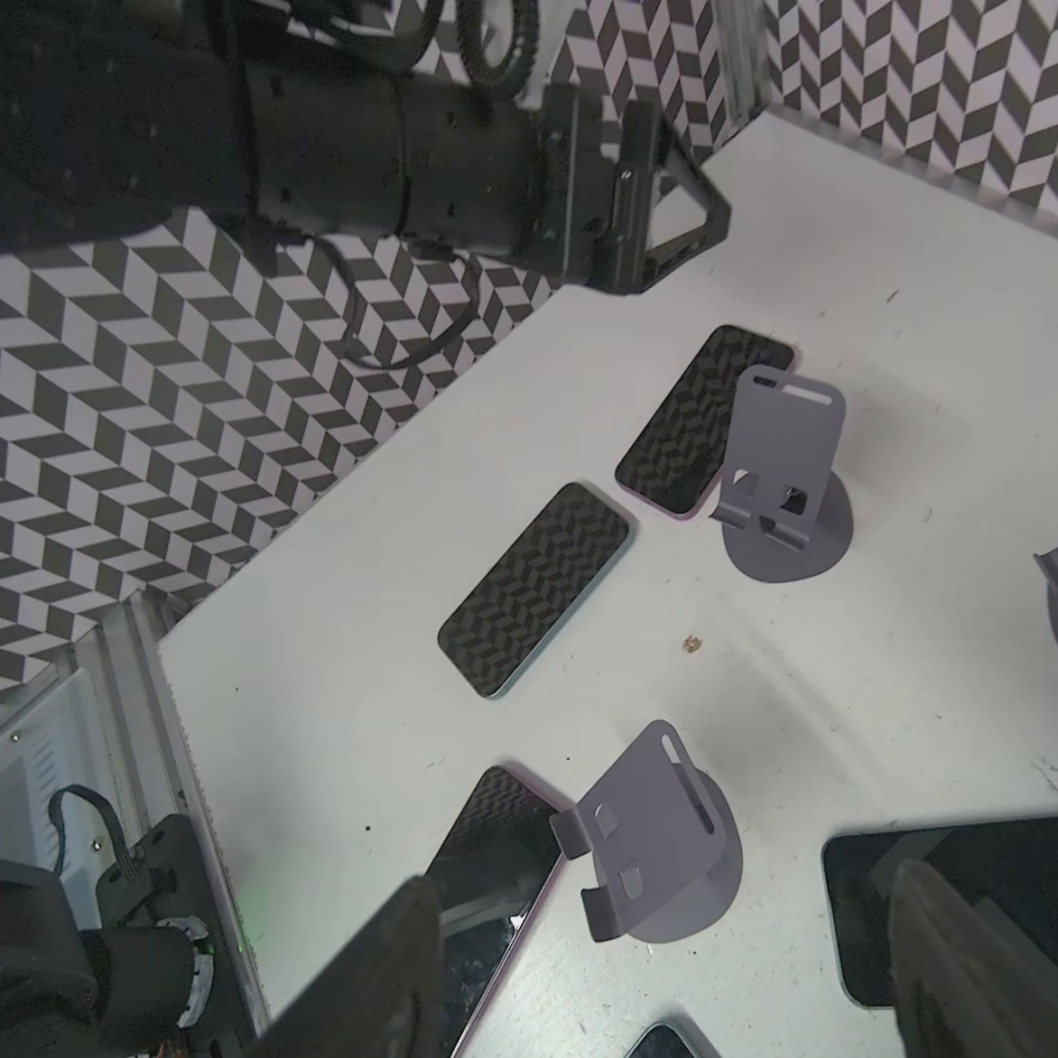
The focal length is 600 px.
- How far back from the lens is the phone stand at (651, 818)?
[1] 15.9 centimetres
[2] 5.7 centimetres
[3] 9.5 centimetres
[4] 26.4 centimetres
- [4]
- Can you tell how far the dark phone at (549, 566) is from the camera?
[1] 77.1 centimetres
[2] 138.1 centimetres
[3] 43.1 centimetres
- [3]
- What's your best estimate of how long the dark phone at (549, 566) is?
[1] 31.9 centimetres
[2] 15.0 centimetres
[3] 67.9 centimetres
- [2]
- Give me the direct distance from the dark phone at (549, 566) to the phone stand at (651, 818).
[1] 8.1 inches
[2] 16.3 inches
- [1]
